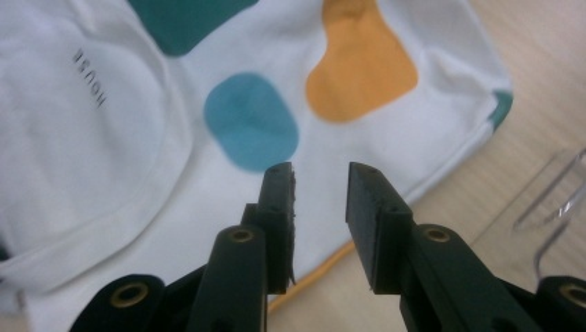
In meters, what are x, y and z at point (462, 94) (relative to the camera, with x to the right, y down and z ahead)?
(0.138, -0.058, 0.242)

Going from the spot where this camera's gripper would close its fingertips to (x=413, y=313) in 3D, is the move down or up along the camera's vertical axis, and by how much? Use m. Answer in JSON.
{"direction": "down", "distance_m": 0.025}

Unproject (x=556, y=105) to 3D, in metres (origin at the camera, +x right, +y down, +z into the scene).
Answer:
(0.213, -0.049, 0.240)

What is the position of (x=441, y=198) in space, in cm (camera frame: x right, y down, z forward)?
(10.3, 2.2, 20.7)

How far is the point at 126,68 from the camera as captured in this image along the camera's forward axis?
23.9 centimetres

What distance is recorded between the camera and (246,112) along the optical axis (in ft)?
0.76

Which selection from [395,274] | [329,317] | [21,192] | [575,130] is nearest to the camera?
[395,274]

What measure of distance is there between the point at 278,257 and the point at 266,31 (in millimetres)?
213

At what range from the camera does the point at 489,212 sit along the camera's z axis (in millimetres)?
204

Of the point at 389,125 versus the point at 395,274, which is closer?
the point at 395,274

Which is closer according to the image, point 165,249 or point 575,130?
point 165,249

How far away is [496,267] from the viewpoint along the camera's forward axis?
0.623 feet

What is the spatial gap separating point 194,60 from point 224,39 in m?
0.03

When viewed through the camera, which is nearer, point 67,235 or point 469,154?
point 67,235

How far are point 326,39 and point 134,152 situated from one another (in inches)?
6.99

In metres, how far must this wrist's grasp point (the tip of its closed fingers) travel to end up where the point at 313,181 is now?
0.10

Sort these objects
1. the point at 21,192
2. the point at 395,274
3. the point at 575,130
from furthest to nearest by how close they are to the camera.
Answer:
the point at 575,130 > the point at 21,192 > the point at 395,274

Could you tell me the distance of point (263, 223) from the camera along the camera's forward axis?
3.06 inches

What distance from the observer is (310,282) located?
18.3cm

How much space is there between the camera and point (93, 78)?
0.24m

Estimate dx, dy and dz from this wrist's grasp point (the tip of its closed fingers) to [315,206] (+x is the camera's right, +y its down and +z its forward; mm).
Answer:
(7, 21, 90)

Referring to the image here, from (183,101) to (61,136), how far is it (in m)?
0.09

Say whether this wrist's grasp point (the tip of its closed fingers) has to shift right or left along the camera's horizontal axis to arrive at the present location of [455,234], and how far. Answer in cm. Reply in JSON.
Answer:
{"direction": "right", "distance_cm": 2.9}

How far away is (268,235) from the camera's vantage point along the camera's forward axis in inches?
3.05

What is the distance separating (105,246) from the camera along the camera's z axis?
0.617 ft

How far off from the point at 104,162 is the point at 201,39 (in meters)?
0.12

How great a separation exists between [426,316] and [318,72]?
8.27 inches
